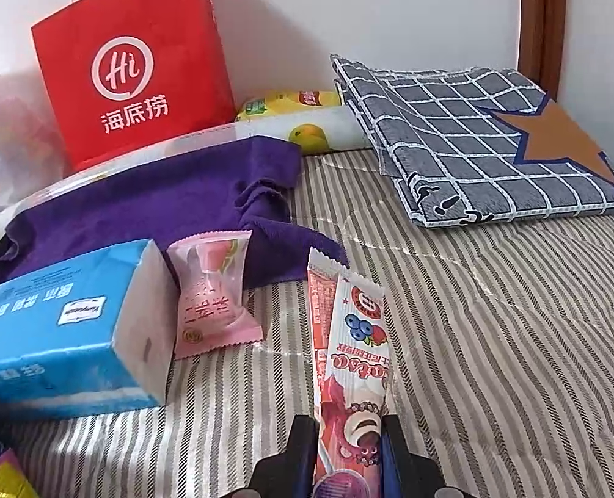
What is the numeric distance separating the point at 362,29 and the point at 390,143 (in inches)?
11.74

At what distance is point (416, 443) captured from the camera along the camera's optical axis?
0.462 feet

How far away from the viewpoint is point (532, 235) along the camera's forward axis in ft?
0.860

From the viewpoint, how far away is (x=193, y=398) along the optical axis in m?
0.179

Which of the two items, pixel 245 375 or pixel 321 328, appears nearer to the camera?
pixel 321 328

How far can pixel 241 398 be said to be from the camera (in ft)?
0.576

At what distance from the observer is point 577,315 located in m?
0.189

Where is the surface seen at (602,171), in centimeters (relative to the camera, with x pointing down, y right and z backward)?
(-9.9, 29.3, -29.4)

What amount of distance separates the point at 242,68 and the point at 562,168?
1.430 feet

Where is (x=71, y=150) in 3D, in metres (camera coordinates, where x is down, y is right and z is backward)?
(-0.154, -0.324, -0.439)

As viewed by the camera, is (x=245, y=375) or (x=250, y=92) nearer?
(x=245, y=375)

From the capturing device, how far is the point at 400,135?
0.307 meters

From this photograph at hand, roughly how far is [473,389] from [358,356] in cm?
8.5

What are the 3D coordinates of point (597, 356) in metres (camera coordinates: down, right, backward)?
(0.052, 0.165, -0.161)

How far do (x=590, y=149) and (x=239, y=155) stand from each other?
1.250 ft

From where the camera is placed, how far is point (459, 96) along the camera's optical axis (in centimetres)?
41.6

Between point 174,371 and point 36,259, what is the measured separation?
0.279 metres

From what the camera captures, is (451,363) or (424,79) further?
(424,79)

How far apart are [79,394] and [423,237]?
9.69 inches

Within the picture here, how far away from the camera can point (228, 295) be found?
0.207m

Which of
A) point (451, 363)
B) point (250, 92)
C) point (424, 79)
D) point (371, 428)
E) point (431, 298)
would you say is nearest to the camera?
point (371, 428)

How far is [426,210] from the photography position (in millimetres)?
255

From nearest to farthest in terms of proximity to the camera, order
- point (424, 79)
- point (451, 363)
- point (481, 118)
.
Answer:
1. point (451, 363)
2. point (481, 118)
3. point (424, 79)
